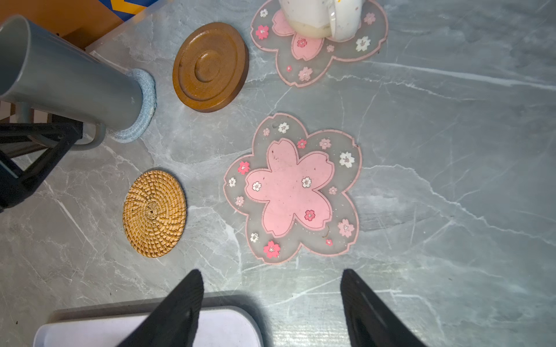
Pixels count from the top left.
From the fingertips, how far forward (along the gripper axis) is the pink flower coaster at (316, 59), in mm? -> 182 millimetres
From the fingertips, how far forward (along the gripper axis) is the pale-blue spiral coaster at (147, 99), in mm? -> 232 millimetres
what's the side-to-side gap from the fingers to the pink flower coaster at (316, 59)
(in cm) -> 4.7 centimetres to the right
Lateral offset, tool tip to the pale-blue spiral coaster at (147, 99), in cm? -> 18.3 centimetres to the left
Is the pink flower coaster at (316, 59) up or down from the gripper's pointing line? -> up
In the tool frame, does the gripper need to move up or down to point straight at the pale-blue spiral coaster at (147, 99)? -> up
